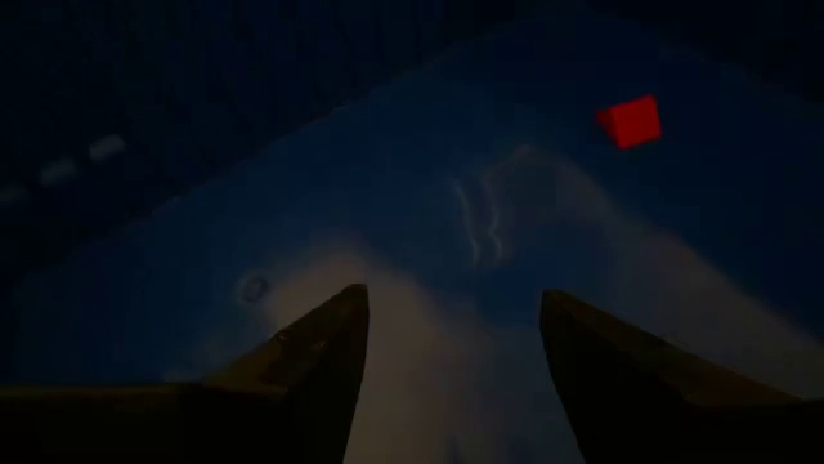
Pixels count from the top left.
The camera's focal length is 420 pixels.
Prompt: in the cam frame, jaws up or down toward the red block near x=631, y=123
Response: Up

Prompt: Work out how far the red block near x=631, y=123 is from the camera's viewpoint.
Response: Approximately 0.281 meters

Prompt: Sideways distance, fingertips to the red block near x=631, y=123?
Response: Right 0.137 meters

